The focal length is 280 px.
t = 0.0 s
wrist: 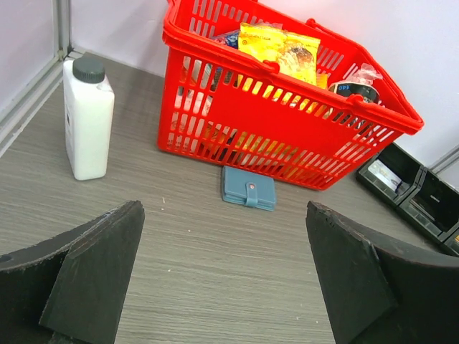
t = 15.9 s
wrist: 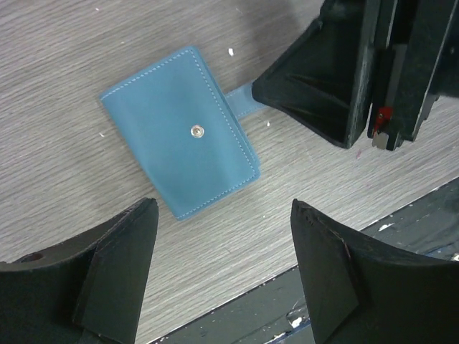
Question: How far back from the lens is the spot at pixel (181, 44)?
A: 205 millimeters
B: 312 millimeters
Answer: A

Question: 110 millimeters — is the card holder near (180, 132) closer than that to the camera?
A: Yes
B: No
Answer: B

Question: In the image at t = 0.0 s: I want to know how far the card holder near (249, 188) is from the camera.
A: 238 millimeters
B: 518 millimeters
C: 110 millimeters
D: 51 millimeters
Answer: B

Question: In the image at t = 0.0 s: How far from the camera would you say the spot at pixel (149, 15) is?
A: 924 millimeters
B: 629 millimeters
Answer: B

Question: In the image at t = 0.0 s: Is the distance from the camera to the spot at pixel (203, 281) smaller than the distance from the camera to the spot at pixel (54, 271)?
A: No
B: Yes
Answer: A

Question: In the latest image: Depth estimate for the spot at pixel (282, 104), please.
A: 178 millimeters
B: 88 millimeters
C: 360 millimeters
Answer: A

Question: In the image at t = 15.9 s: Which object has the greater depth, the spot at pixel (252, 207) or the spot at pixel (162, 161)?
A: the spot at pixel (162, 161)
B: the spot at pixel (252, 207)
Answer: B

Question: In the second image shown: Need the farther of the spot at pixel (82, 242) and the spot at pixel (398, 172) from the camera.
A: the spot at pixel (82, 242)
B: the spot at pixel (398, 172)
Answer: B

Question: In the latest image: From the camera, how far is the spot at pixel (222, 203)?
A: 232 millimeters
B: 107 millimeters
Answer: A

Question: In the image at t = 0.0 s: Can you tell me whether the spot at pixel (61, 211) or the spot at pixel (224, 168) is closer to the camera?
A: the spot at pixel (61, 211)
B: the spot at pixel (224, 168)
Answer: A

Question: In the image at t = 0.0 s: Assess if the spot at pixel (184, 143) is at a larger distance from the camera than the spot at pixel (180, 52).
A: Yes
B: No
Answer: A

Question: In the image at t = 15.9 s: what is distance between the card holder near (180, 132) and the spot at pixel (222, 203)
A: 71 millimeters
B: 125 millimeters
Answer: A

